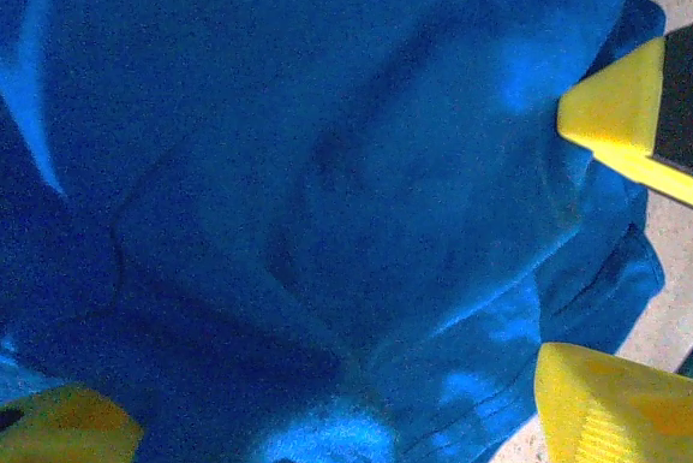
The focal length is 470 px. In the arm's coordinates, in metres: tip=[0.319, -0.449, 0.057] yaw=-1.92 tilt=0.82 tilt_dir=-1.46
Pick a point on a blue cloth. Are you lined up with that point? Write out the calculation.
Blue cloth: at (310, 236)
Where the gripper would land, going straight down: (333, 335)
Gap right in the image ≈ -0.002 m
Gap up in the image ≈ 0.023 m
Image right, in the arm's axes = (cos(yaw), sin(yaw)) = (cos(-1.92), sin(-1.92)) = (-0.342, -0.940)
Image up, in the arm's axes = (-sin(yaw), cos(yaw)) = (0.940, -0.342)
Move = gap right * image right + gap up * image up = -0.002 * (-0.342, -0.940) + 0.023 * (0.940, -0.342) = (0.022, -0.006) m
Target = tip + move = (0.319, -0.449) + (0.022, -0.006) = (0.341, -0.455) m
Distance to move = sqrt(0.022^2 + (-0.006)^2) = 0.023 m
Lined up (within 0.02 m)? 0.023 >= 0.02, so no
